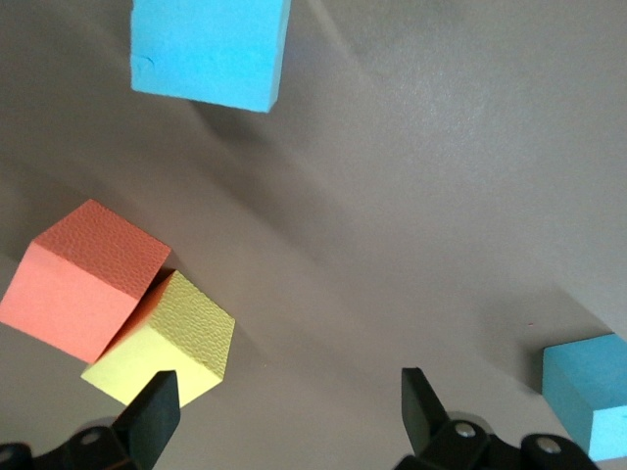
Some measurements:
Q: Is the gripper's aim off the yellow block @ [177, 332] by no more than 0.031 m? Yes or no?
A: no
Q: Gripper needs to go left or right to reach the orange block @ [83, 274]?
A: Left.
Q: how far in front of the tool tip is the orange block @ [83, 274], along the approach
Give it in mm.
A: 38 mm ahead.
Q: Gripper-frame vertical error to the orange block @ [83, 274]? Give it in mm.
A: It's 36 mm up in the gripper's frame.
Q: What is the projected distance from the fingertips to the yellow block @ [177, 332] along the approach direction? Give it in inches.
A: About 2.6 in.
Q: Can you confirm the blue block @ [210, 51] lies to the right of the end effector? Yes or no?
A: no
